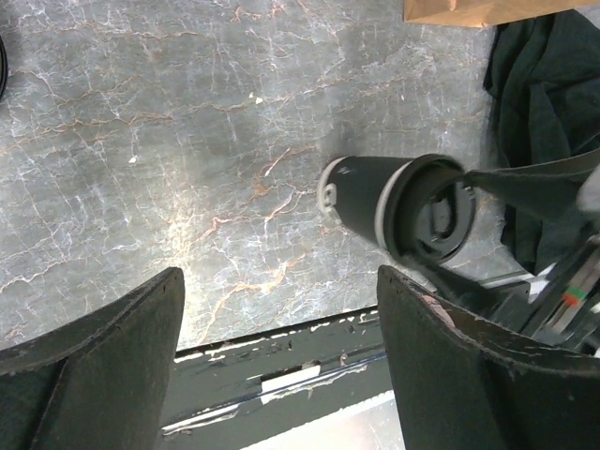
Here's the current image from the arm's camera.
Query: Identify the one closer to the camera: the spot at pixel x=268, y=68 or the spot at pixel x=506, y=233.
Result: The spot at pixel x=268, y=68
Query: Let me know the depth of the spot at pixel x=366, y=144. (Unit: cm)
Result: Approximately 40 centimeters
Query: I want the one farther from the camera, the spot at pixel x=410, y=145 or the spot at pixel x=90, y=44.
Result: The spot at pixel x=410, y=145
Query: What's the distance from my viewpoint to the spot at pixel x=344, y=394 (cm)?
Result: Approximately 46 centimeters
